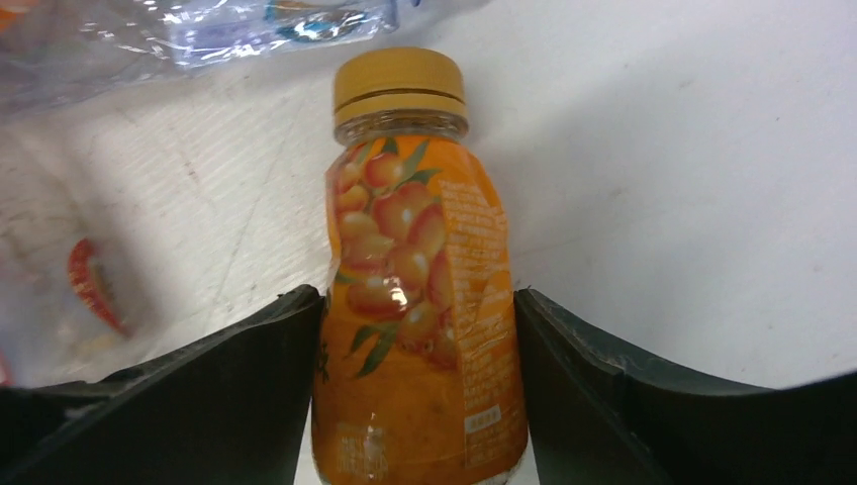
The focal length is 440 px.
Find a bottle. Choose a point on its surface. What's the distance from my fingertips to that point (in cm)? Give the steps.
Where the fingertips would meet: at (416, 295), depth ≈ 14.9 cm
Bottle: at (420, 414), depth ≈ 9.3 cm
Ahead = object depth - fingertip depth = 9.3 - 14.9 = -5.6 cm
Right of the fingertips ≈ 0.2 cm
Down from the fingertips ≈ 1.8 cm
Total distance = √(ahead² + right² + down²) = √((-5.6)² + 0.2² + 1.8²) = 5.9 cm
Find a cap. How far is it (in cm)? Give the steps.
Position in the image: (400, 78)
Edge pixels: (335, 88), (462, 80)
Apparent size = √((462 - 335)² + (88 - 80)²) = 127 px
Real size ≈ 3.5 cm
Distance from the camera = focal length × real size / apparent size = 440 × 3.5 / 127 = 12.1 cm
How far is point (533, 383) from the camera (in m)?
0.12
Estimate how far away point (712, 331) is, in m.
0.16
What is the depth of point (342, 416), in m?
0.10
